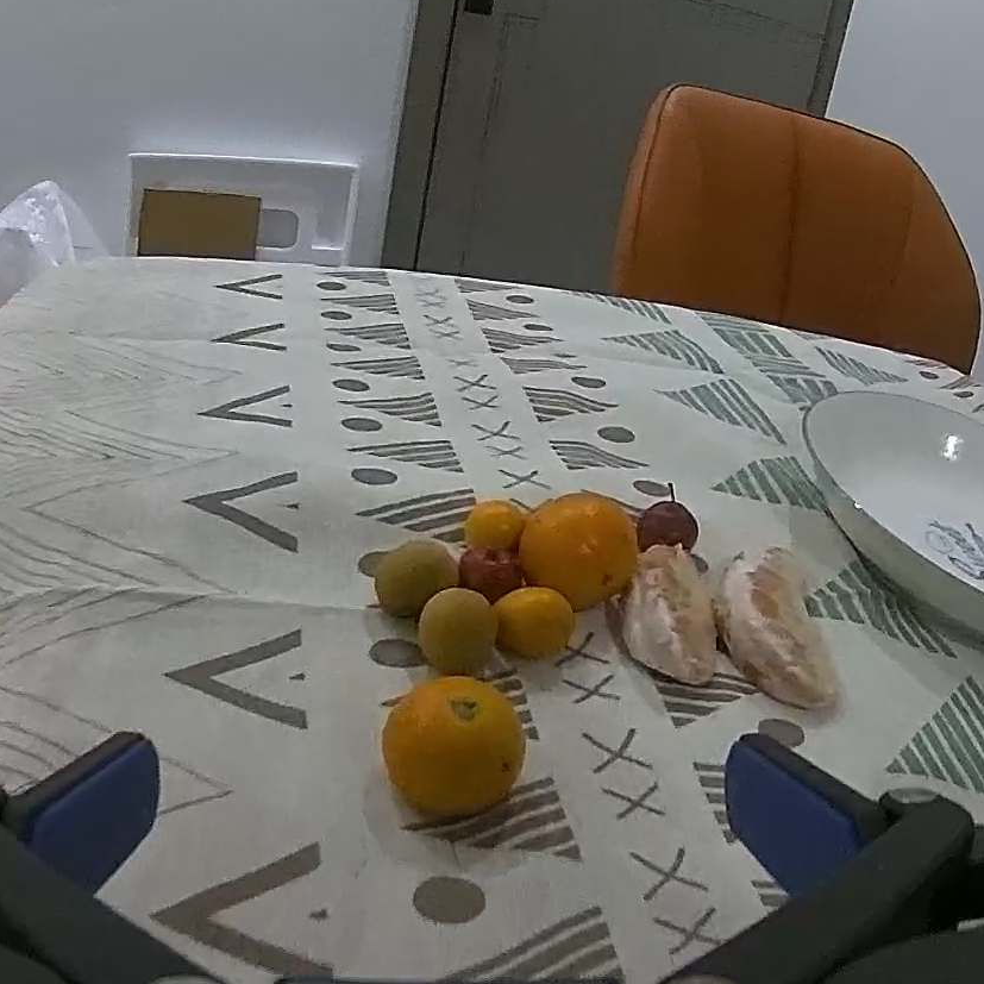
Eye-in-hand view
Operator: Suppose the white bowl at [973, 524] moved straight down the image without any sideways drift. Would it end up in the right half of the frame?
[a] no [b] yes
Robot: [b]
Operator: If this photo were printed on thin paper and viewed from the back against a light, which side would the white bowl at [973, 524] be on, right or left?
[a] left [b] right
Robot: [a]
